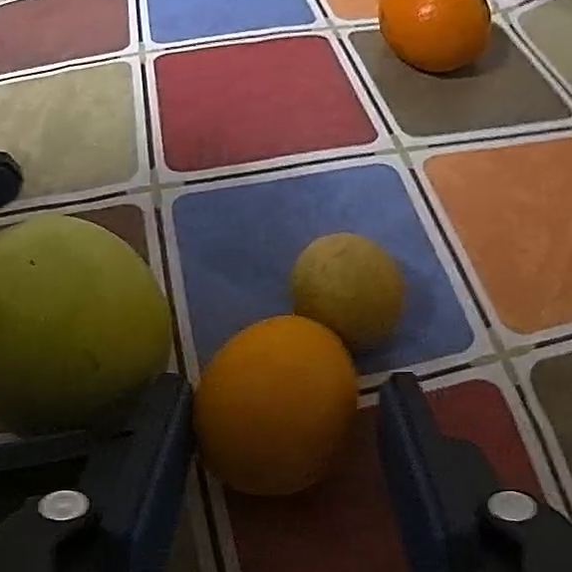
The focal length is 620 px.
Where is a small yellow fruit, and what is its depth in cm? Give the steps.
Pixel: (347, 289)
Edges: (299, 253), (399, 320)
Apparent span = sqrt((399 - 299)^2 + (320 - 253)^2) = 120 px
True span ≈ 2.8 cm
Distance from the camera = focal length * true span / apparent span = 620 * 2.8 / 120 = 14.5 cm
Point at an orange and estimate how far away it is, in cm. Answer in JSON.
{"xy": [274, 404], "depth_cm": 10.6}
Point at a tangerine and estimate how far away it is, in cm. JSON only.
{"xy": [434, 18], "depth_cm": 20.2}
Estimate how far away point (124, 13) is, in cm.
25.3
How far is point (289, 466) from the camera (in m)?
0.106
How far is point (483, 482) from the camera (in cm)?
8.4
